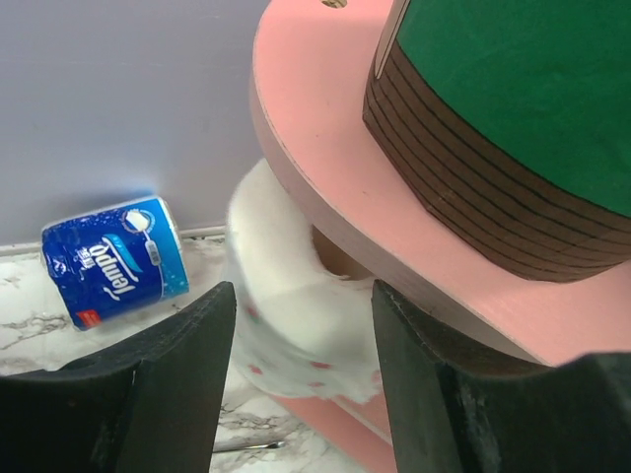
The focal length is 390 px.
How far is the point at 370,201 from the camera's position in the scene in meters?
0.121

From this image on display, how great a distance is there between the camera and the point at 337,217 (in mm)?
118

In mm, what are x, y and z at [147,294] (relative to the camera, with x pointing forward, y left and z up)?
(373, 165, -54)

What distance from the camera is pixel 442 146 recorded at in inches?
4.19

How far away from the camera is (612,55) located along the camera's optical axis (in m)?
0.072

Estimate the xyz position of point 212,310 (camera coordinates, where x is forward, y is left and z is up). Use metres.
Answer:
(0.114, 0.031, -0.021)

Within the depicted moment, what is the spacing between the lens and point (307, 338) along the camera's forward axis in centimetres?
15.0

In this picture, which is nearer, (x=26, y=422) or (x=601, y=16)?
(x=26, y=422)

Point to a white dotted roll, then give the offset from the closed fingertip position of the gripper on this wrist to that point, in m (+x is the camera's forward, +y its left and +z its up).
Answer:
(291, 297), offset (0.005, 0.005, -0.004)

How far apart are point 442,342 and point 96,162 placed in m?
0.371

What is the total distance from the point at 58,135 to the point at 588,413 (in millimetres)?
389

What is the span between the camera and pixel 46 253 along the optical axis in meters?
0.328

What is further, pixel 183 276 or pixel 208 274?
pixel 208 274

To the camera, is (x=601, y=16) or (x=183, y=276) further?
(x=183, y=276)

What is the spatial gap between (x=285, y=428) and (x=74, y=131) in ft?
1.149

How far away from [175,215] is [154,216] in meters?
0.093

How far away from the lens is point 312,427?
407mm

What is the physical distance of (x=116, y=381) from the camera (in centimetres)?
6.2
